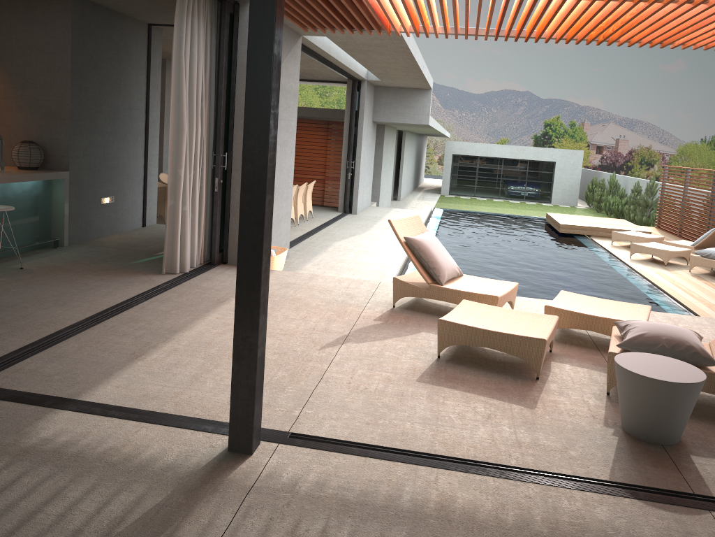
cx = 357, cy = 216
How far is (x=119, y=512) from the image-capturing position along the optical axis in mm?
2445

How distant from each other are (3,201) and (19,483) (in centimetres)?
480

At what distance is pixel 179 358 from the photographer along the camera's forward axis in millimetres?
4171

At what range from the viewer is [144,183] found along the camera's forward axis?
29.9 feet

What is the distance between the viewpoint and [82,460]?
110 inches

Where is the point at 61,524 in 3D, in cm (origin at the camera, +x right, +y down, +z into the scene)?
(-113, 117, 235)

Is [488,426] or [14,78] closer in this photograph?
[488,426]

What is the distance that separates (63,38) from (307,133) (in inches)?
503

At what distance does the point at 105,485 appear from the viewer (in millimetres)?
2622

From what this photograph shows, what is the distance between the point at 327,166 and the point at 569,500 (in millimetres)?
17337

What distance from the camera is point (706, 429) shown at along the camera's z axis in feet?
12.0

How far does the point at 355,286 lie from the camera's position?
259 inches

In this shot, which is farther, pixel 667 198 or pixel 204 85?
pixel 667 198

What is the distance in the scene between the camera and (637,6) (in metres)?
5.28

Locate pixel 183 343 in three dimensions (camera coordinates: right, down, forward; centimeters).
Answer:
(-125, 92, 446)

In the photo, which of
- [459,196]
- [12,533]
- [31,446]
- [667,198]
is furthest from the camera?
[459,196]

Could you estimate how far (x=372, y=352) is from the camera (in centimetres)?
457

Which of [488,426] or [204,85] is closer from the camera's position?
[488,426]

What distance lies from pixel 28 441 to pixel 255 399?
1099mm

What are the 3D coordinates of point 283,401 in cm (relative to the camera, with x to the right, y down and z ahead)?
(-43, 108, 362)

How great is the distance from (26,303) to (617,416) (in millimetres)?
4521

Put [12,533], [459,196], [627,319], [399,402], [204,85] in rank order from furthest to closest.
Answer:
1. [459,196]
2. [204,85]
3. [627,319]
4. [399,402]
5. [12,533]

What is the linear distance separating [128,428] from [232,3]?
16.5ft
